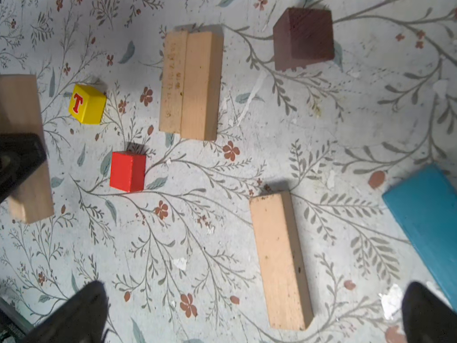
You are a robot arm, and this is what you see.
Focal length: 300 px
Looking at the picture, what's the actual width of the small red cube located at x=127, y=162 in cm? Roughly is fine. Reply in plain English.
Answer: Just about 3 cm.
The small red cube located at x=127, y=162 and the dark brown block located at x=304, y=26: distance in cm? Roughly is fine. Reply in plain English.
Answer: My estimate is 18 cm.
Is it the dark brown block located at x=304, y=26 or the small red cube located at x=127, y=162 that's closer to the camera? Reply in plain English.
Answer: The dark brown block is closer.
